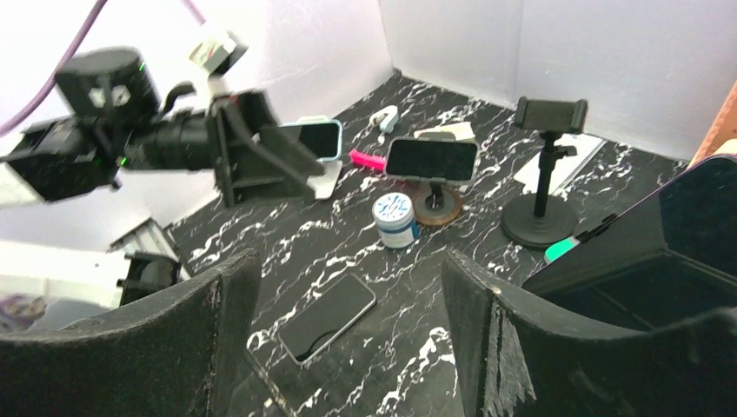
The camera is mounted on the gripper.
Operator: Moving the black phone stand @ (538,216) away from the photo's centre by pulling: which side is the puller on, left or right?
A: right
B: left
Robot: A
Operator: Would tapping the black phone stand @ (538,216) from the left move it closer to the middle of the image?
A: no
B: yes
Robot: A
